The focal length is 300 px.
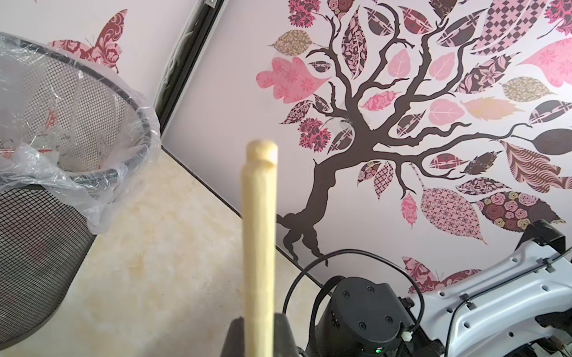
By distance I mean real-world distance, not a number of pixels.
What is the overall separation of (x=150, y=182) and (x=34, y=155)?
520 mm

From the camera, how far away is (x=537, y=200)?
70.9cm

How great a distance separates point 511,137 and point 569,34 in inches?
7.66

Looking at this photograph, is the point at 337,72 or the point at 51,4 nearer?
the point at 51,4

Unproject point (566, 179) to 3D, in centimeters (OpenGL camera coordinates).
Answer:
(56.3, 0.1, -68.4)

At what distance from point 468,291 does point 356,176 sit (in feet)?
1.473

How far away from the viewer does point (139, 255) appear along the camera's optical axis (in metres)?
0.532

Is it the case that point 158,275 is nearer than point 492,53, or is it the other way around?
point 158,275

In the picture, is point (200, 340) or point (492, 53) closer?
point (200, 340)

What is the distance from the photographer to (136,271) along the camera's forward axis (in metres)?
0.505

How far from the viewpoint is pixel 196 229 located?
679mm

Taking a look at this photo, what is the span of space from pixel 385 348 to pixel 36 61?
0.463m

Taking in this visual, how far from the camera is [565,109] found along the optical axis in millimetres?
652

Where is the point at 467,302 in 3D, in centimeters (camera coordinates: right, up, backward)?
(19.1, -12.4, -35.5)

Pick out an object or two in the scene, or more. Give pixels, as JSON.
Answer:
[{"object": "pale sticks", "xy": [259, 233]}]

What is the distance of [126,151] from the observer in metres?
0.285

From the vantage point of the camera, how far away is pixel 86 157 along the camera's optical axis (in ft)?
1.258

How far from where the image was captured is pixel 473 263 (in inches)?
30.58
